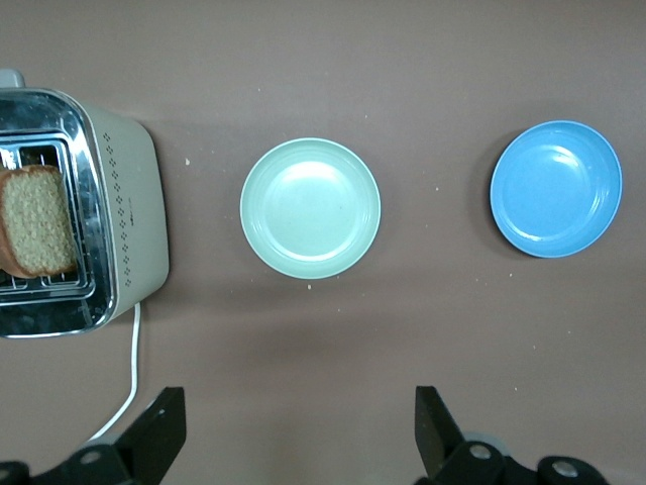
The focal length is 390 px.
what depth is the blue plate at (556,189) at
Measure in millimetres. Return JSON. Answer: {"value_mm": 581}
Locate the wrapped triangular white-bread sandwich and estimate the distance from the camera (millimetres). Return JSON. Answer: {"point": null, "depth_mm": null}
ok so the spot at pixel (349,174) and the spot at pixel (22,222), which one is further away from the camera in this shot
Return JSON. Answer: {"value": "spot at pixel (349,174)"}
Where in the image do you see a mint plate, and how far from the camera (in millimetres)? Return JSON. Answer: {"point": [310, 208], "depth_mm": 572}
